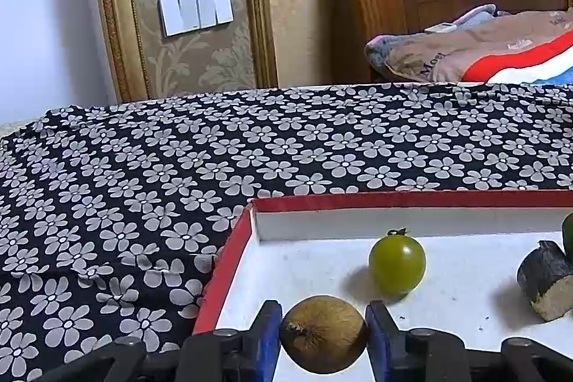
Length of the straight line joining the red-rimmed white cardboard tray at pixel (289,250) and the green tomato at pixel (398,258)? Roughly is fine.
About 3 inches.
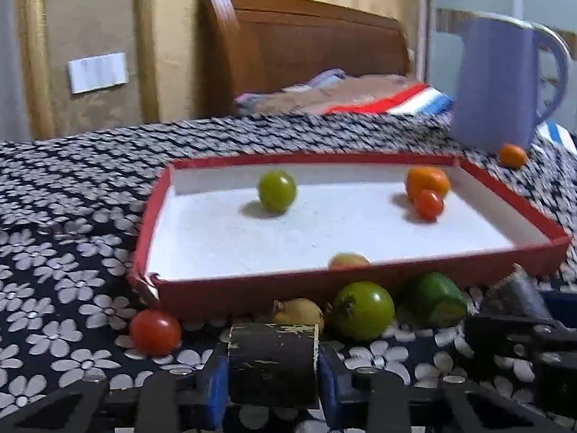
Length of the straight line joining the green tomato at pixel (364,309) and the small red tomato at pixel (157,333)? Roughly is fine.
About 4 inches.
